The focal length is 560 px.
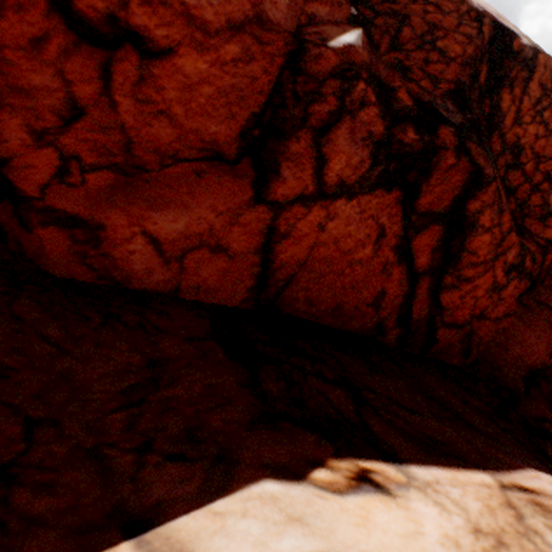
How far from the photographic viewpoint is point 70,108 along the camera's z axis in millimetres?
7950

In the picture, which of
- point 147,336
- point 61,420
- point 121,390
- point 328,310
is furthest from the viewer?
point 328,310

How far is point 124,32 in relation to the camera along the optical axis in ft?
25.2

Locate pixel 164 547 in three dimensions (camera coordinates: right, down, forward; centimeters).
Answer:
(-75, 182, 441)

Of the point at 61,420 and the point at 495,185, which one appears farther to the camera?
the point at 495,185

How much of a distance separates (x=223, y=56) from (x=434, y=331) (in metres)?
6.87

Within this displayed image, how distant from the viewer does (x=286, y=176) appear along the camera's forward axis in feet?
28.6

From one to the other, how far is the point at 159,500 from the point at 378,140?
6.52m

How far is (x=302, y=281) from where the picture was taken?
947cm

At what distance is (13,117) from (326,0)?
18.3ft

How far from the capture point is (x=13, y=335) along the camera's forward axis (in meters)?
6.47

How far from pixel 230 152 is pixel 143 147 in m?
1.32

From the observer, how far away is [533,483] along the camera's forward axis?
5.92 meters

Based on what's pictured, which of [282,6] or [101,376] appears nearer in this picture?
[101,376]

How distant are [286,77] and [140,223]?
10.8ft

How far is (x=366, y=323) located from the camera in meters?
10.6

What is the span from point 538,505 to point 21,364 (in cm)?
521

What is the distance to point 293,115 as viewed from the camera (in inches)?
348

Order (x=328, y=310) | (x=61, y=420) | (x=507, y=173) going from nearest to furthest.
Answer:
(x=61, y=420) → (x=328, y=310) → (x=507, y=173)

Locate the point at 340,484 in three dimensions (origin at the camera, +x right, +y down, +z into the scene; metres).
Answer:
(0.61, 1.81, 5.44)

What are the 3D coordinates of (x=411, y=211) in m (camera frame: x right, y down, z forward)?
(2.54, -1.23, 10.14)

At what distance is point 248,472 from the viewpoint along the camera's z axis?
543 centimetres

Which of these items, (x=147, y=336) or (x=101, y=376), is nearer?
(x=101, y=376)
